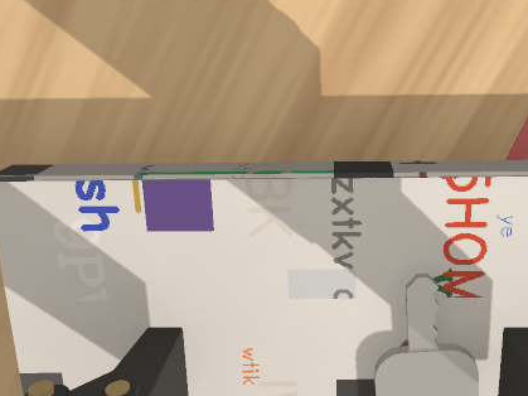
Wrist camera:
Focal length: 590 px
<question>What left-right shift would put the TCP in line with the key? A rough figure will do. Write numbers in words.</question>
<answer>Right by twenty-one millimetres</answer>
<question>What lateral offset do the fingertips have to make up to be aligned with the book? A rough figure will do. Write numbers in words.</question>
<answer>Left by two millimetres</answer>
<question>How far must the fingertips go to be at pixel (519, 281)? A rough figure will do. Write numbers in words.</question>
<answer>Forty-nine millimetres</answer>
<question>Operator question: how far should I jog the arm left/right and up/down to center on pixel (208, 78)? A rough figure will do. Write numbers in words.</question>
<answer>Left by thirty-three millimetres, up by sixty-eight millimetres</answer>
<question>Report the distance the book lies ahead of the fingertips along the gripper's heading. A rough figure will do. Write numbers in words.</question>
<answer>Seven millimetres</answer>
